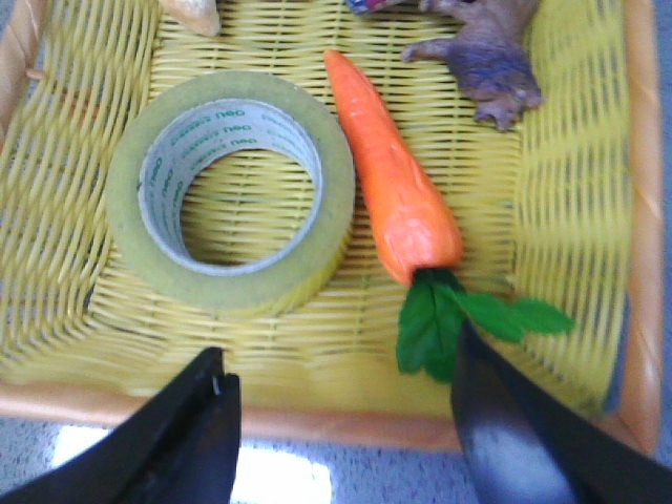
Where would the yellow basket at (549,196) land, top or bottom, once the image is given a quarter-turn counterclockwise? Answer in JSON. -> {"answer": "top"}
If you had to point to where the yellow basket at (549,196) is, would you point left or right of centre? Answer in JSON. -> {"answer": "right"}
